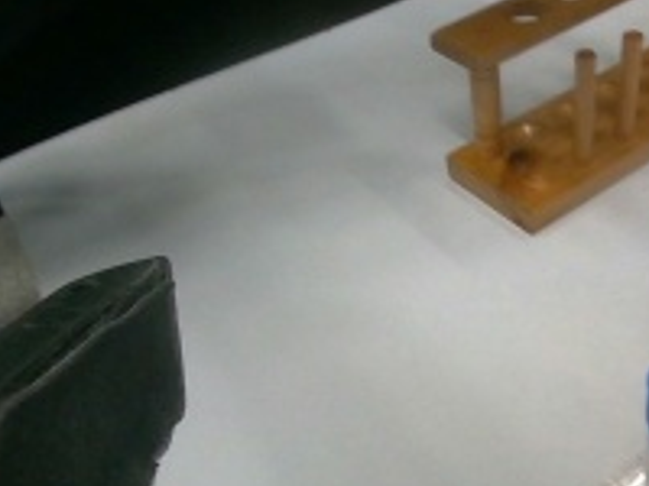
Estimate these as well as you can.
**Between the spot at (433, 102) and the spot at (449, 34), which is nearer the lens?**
the spot at (449, 34)

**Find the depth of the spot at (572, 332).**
28.1 centimeters

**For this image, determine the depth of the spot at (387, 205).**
37.2 centimeters

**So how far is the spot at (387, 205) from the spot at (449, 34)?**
9.6 centimeters

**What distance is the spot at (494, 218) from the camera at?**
34.5 centimeters

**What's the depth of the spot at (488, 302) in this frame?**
30.5 centimeters

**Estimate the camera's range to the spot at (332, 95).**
47.3 centimeters

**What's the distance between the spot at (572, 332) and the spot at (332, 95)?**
25.4 centimeters

